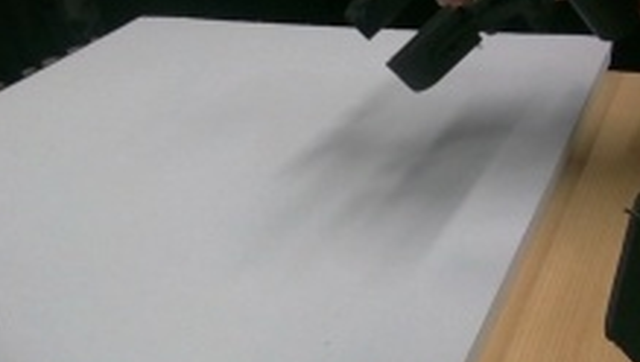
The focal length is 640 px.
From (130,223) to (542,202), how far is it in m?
0.24

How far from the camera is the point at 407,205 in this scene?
1.206 ft

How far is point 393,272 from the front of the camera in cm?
31.8

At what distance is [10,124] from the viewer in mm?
521

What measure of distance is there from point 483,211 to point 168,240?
17.5 centimetres

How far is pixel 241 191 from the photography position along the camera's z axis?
0.40 meters

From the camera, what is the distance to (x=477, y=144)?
0.42 m

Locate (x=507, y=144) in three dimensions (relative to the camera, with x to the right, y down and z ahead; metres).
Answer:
(0.115, -0.023, 0.415)

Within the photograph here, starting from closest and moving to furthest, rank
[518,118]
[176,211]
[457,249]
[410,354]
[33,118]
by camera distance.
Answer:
[410,354] → [457,249] → [176,211] → [518,118] → [33,118]

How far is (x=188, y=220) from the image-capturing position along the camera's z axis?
14.66 inches

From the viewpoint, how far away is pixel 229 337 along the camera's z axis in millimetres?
287

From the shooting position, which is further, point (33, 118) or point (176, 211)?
point (33, 118)

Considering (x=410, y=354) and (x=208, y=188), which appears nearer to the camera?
(x=410, y=354)

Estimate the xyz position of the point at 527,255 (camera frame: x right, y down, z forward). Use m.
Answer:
(0.105, 0.038, 0.340)

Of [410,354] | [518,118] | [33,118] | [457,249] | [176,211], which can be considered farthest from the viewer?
[33,118]

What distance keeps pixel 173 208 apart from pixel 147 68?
26.4 centimetres

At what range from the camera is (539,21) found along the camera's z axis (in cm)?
30.0

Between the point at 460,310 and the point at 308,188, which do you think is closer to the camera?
the point at 460,310

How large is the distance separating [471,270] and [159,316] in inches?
6.03

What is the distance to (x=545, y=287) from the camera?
0.32m

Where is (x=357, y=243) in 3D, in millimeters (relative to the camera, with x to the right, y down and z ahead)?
(19, 33, 341)

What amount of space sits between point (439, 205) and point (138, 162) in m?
0.21

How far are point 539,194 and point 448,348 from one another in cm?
13.0
